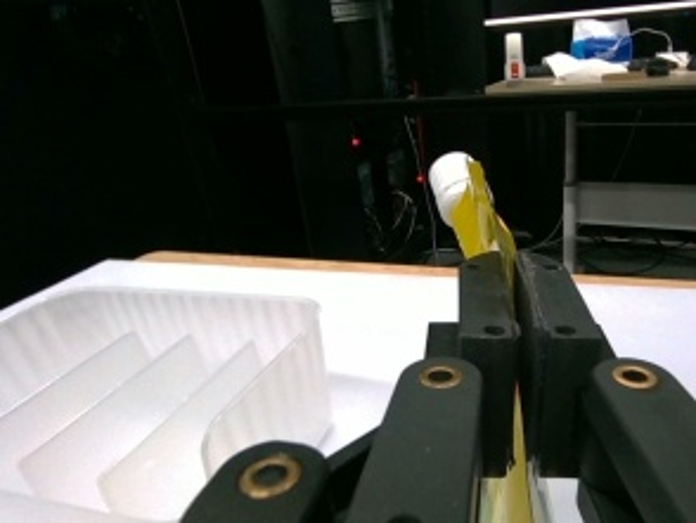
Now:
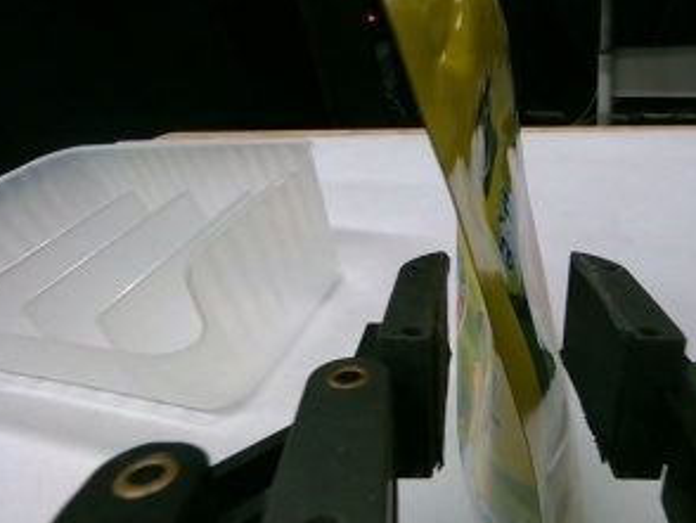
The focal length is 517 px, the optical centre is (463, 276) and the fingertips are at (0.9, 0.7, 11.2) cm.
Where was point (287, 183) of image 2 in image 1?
[296, 346]
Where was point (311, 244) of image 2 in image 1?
[310, 398]
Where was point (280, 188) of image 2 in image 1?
[290, 351]
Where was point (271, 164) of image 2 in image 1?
[277, 318]
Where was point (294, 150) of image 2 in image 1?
[302, 308]
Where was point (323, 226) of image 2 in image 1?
[321, 376]
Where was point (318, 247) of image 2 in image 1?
[316, 400]
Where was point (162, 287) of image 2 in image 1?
[167, 445]
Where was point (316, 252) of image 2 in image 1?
[314, 405]
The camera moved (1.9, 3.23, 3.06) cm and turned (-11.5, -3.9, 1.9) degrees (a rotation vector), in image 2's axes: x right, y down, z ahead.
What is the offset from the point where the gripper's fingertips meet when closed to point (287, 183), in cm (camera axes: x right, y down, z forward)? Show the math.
Same point in image 1: (296, 346)
Lens distortion: small
With the camera's turn undone = (296, 346) rotated by (11.5, 3.9, -1.9) degrees = (336, 246)
Shift in y = 246 - 183 = 63 px
Pixels from centre = 246 - 276 = -30 px
Depth = (focal length × move down - pixels from centre × move ahead) / shift = (517 × 3.23 - (-30) × 3.06) / 63 = (1669.91 - (-91.8)) / 63 = 1761.71 / 63 = 28.0 cm
Right of the camera = (x - centre x) × depth / focal length = (287 - 463) × 28.0 / 517 = -9.5 cm
Down from the camera = (y - centre y) × depth / focal length = (183 - 276) × 28.0 / 517 = -5.0 cm
Offset = (right, down, depth) - fingertips = (-9.5, -5.0, 28.0) - (0.9, 0.7, 11.2) = (-10.4, -5.7, 16.8) cm
Between the fingers? no
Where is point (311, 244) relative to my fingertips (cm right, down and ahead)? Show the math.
Same point in image 1: (310, 398)
Lens distortion: small
With the camera's turn undone = (310, 398) rotated by (11.5, 3.9, -1.9) degrees = (353, 295)
Shift in y = 295 - 244 = 51 px
Pixels from centre = 295 - 276 = 19 px
Depth = (focal length × move down - pixels from centre × move ahead) / shift = (517 × 3.23 - 19 × 3.06) / 51 = (1669.91 - 58.14) / 51 = 1611.77 / 51 = 31.6 cm
Right of the camera = (x - centre x) × depth / focal length = (311 - 463) × 31.6 / 517 = -9.3 cm
Down from the camera = (y - centre y) × depth / focal length = (244 - 276) × 31.6 / 517 = -2.0 cm
Offset = (right, down, depth) - fingertips = (-9.3, -2.0, 31.6) - (0.9, 0.7, 11.2) = (-10.2, -2.7, 20.4) cm
Between the fingers? no
